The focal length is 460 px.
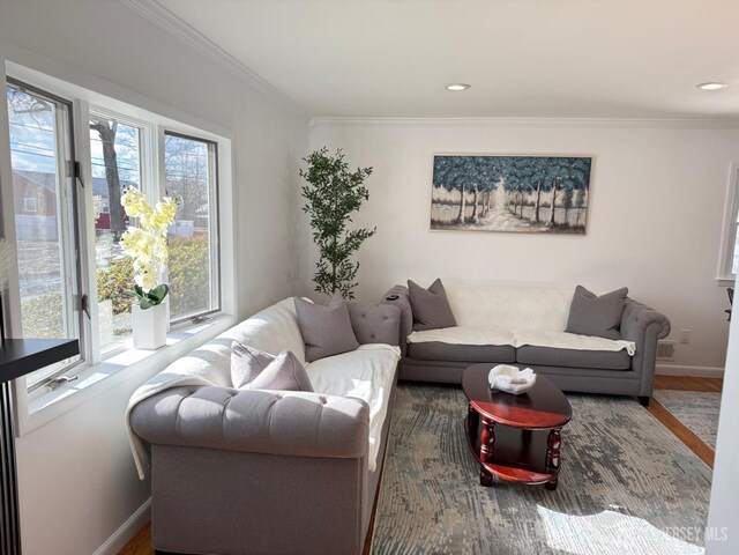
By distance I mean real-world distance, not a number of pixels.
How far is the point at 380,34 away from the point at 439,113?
2100mm

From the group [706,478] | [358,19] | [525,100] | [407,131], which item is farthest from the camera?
[407,131]

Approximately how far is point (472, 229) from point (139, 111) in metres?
3.34

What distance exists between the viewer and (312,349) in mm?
3408

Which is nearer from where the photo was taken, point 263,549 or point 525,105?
point 263,549

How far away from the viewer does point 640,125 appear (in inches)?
174

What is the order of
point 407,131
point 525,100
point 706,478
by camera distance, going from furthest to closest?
point 407,131 → point 525,100 → point 706,478

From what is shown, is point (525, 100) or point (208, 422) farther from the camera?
point (525, 100)

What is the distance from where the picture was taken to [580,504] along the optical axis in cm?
247

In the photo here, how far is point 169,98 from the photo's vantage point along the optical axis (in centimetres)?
241

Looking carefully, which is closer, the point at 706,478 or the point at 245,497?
the point at 245,497

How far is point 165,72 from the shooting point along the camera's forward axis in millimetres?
2369

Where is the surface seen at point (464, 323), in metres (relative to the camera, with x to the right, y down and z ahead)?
(0.93, 0.45, 4.56)

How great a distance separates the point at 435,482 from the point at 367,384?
667mm

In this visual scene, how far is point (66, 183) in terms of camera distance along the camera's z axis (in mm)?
1961

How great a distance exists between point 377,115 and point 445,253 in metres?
1.55

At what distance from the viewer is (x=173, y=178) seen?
9.07 feet

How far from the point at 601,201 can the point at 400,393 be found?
8.98 ft

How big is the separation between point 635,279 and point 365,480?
3.87 meters

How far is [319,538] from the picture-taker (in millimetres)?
1852

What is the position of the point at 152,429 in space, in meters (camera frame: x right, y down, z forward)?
(-0.85, 0.60, 1.82)

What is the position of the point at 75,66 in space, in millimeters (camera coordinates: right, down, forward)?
(-1125, -807, 1780)

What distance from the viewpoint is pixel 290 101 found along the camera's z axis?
4023 mm
